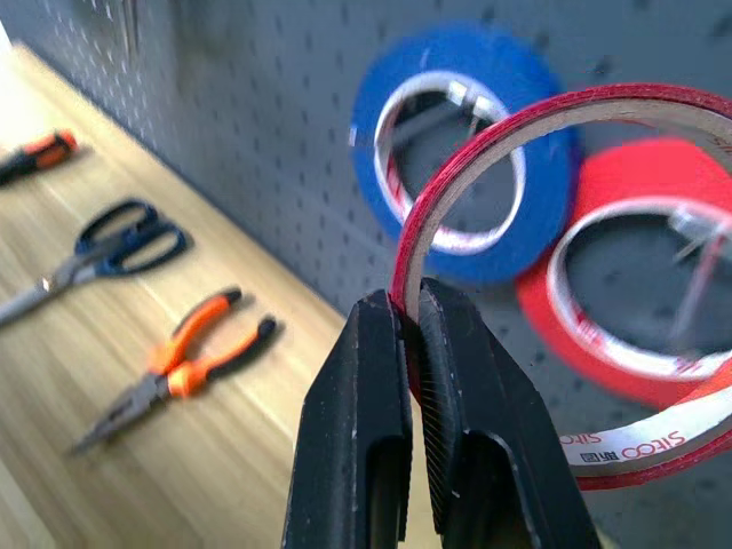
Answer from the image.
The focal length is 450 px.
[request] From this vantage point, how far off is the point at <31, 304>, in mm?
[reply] About 354mm.
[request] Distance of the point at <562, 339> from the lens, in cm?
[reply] About 22.1cm.
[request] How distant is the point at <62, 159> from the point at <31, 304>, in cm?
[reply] About 18.7cm.
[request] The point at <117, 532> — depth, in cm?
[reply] About 26.9cm.
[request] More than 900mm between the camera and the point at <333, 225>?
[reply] No.
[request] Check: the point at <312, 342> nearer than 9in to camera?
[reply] No.
